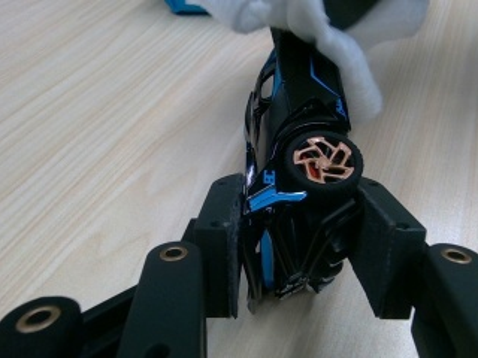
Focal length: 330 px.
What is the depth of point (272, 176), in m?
0.080
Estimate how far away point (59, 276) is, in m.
0.140
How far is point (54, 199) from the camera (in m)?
0.165
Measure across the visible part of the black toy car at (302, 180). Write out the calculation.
Physical span ≈ 7.4 cm
Endpoints: (299, 288), (307, 44)
Span in the image = √((307 − 299)² + (288 − 44)²) = 244 px
